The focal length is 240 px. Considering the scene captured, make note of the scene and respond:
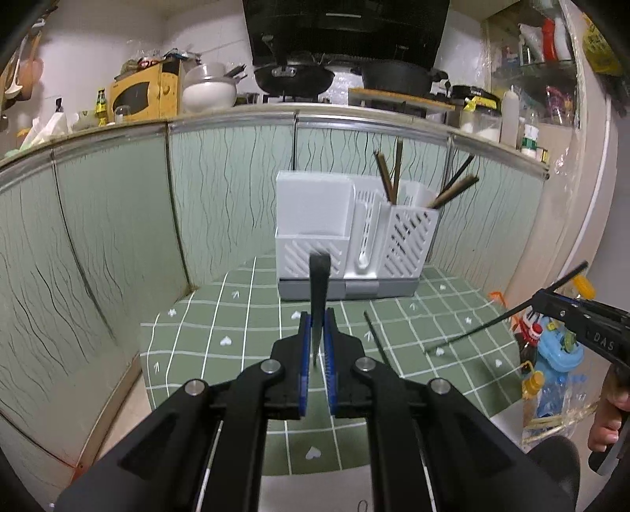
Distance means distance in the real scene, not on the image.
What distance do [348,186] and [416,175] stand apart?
0.427 metres

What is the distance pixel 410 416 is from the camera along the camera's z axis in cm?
5.4

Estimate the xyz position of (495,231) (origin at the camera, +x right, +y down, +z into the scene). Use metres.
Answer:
(0.620, -0.101, 0.655)

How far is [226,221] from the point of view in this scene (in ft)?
2.543

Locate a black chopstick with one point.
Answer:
(318, 284)

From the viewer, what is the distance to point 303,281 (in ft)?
1.186

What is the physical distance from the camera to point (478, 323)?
0.343 metres

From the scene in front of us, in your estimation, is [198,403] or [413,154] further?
[413,154]

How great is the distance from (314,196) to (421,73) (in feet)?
2.583

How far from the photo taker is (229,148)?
2.123 feet

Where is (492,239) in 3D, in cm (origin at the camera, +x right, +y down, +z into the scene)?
(61.4, -7.5, 67.0)

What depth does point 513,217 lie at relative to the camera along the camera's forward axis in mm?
619

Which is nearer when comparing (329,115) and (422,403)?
(422,403)

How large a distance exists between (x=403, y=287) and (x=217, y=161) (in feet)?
2.108

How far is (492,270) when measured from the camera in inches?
28.73

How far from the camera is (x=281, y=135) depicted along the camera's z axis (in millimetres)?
619

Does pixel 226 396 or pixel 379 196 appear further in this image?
pixel 379 196

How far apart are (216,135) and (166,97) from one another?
453 mm

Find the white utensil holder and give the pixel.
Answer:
(354, 232)
